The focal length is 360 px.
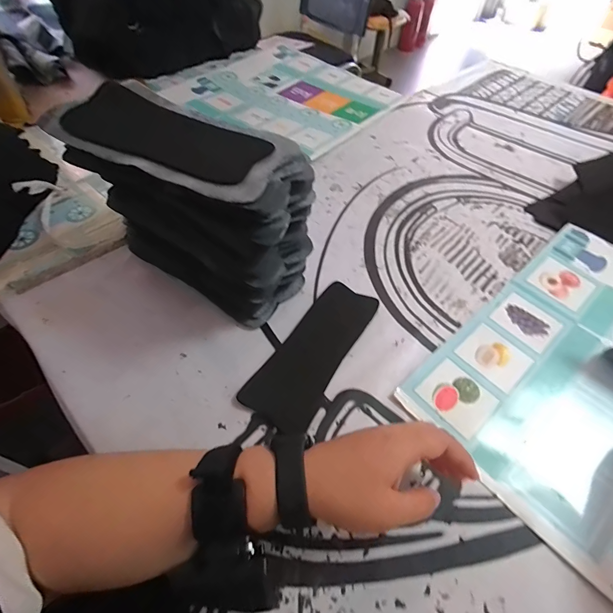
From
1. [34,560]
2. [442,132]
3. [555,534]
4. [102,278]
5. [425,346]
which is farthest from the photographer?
[442,132]

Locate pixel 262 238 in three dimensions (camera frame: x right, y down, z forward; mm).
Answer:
(-38, -58, 307)

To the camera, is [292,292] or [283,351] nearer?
[283,351]

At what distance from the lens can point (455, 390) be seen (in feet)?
1.222

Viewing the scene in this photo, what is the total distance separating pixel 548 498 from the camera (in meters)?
0.315

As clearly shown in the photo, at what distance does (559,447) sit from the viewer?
0.343 metres

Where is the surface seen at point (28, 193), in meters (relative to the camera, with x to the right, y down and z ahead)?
(-0.378, -0.154, 0.490)

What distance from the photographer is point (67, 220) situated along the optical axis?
0.520m

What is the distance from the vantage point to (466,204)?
1.854 feet

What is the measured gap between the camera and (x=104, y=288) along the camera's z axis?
0.449m

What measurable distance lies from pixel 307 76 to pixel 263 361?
2.347ft

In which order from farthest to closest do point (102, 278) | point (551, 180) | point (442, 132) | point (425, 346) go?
point (442, 132), point (551, 180), point (102, 278), point (425, 346)

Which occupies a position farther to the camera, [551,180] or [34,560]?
[551,180]

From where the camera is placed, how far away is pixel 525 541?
296 millimetres

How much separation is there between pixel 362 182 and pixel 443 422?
1.291 feet

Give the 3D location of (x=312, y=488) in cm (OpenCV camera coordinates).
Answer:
(0.4, 12.2, 24.0)

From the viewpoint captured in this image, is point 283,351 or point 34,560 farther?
point 283,351

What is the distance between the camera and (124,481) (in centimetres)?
25.2

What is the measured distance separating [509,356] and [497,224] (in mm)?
235

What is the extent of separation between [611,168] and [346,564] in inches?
25.46

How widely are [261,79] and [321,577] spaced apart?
34.83 inches

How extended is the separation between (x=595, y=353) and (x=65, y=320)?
1.965 ft

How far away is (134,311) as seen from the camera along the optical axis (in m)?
0.426
